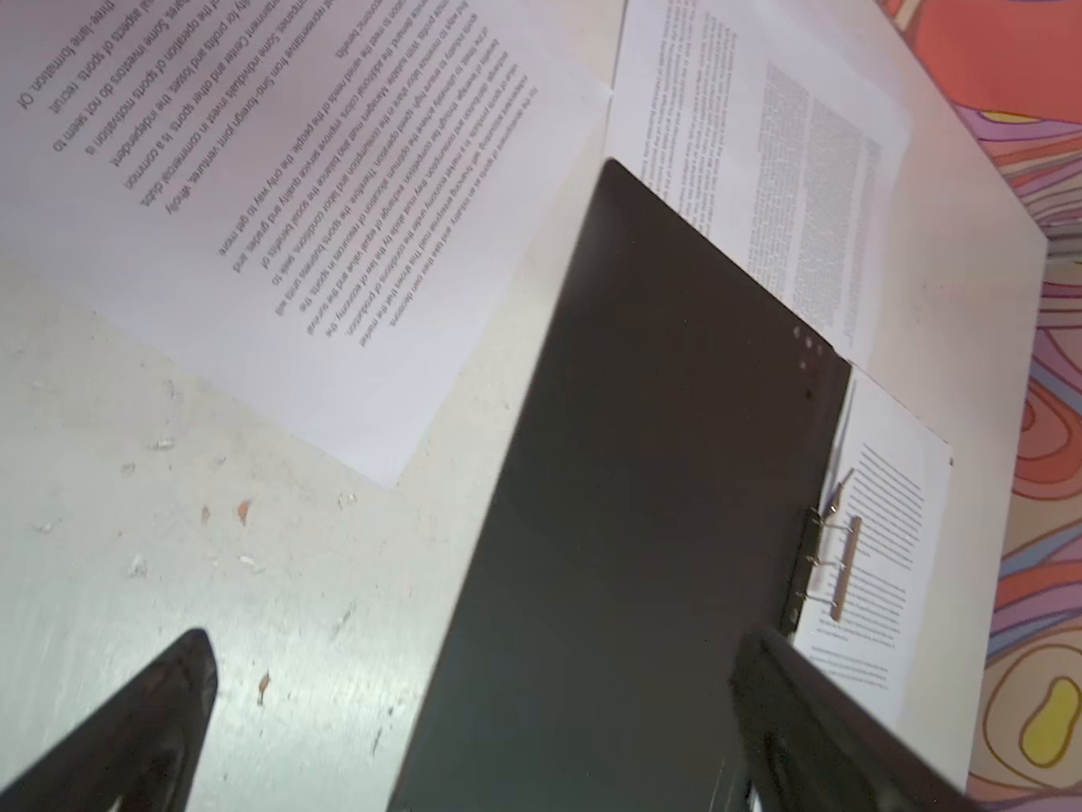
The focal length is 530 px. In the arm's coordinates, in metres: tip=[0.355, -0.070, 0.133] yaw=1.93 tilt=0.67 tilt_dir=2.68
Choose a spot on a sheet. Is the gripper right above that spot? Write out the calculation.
Sheet: at (259, 113)
Where the gripper would land: (301, 499)
Error right in the picture: about -0.015 m
Error up in the picture: about 0.132 m
Picture right, in the arm's axes = (cos(yaw), sin(yaw)) = (cos(1.93), sin(1.93)) = (-0.352, 0.936)
Picture up, in the arm's axes = (-sin(yaw), cos(yaw)) = (-0.936, -0.352)
Move = error right * picture right + error up * picture up = -0.015 * (-0.352, 0.936) + 0.132 * (-0.936, -0.352) = (-0.118, -0.061) m
New position = tip + move = (0.355, -0.070) + (-0.118, -0.061) = (0.237, -0.131) m
Distance to move = sqrt((-0.118)^2 + (-0.061)^2) = 0.133 m
Lined up (within 0.02 m)? 0.133 >= 0.02, so no
